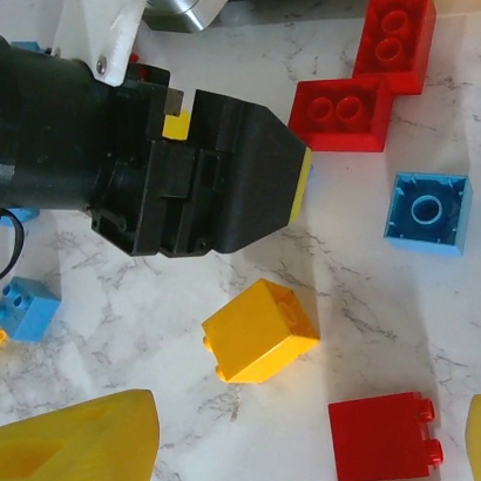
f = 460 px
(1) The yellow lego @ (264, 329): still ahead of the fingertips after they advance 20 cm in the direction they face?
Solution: no
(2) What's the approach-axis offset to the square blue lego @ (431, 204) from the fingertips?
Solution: 0.120 m along the approach axis.
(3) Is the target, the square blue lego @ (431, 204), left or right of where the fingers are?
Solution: My answer: right.
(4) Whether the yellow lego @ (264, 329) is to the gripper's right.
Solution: no
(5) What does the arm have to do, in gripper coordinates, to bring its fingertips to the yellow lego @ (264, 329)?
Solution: It's 0.022 m left, 0.050 m down and 0.099 m forward.
